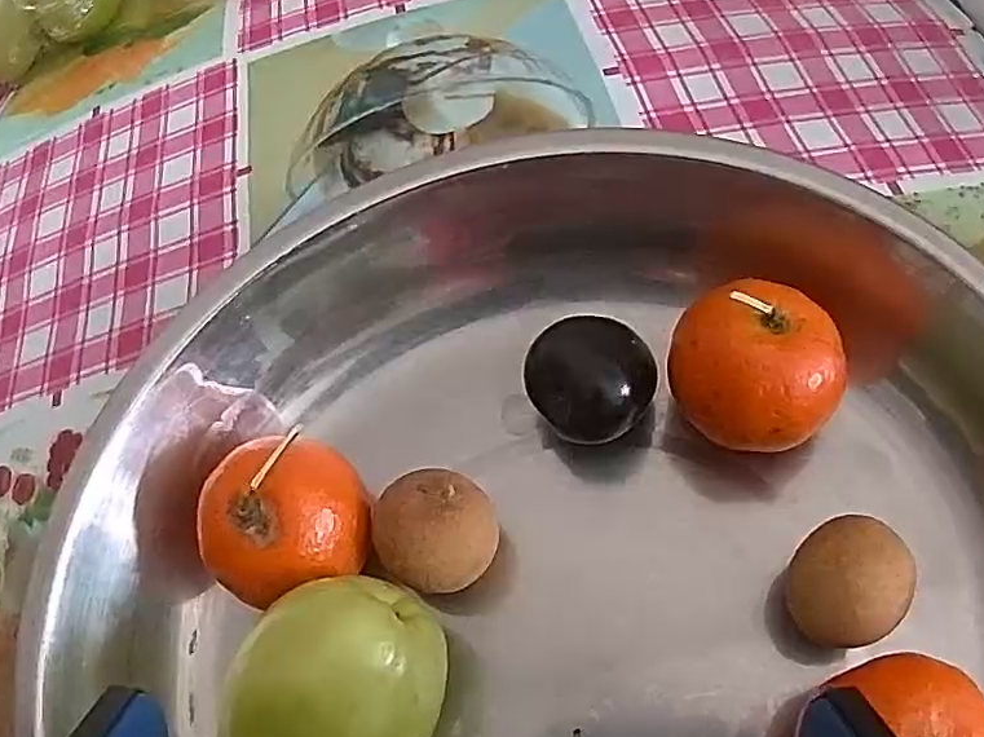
Prompt: The dark plum @ 592,374: how wide? Give it in millimeters. Number only.
Response: 27

Prompt: As seen in the photo, which lies farther from the camera: the dark plum @ 592,374 or the green apple @ 334,694?
Response: dark plum

